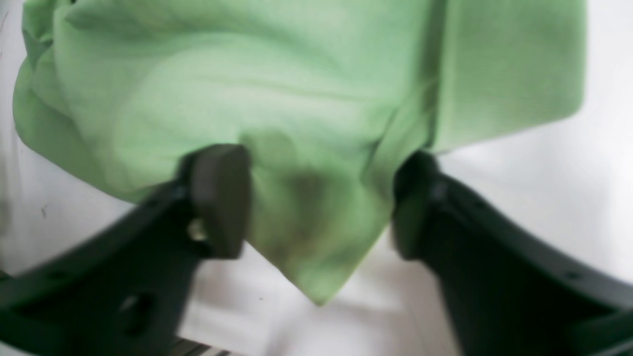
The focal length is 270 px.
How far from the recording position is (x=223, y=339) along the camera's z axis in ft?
0.59

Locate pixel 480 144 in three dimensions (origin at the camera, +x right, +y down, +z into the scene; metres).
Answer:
(0.064, -0.013, 0.106)

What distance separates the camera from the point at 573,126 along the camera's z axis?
10.4cm

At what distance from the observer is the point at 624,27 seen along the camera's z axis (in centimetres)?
9.8

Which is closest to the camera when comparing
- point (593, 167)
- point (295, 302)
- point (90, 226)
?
point (593, 167)

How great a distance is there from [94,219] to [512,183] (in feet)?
1.06

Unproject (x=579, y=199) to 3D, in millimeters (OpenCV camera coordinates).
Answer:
(102, 8, 104)

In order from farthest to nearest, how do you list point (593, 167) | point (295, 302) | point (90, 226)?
point (90, 226)
point (295, 302)
point (593, 167)

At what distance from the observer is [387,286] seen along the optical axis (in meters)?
0.13

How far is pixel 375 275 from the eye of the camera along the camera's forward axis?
0.13m

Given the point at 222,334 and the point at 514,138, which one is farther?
the point at 222,334

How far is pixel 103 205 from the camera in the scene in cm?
24.3

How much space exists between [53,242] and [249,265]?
0.27 m

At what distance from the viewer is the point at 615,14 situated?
0.10 m

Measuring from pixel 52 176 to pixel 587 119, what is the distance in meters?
0.42

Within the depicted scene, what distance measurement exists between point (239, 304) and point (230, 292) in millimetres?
10

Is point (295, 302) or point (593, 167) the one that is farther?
point (295, 302)

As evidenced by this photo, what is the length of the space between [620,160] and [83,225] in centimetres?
37.8

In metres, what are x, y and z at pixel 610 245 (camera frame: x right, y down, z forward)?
(0.109, 0.025, 0.099)

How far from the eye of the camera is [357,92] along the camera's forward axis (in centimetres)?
11.5

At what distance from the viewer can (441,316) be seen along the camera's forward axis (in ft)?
0.41

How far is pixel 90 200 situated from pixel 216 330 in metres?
0.18

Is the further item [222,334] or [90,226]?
[90,226]
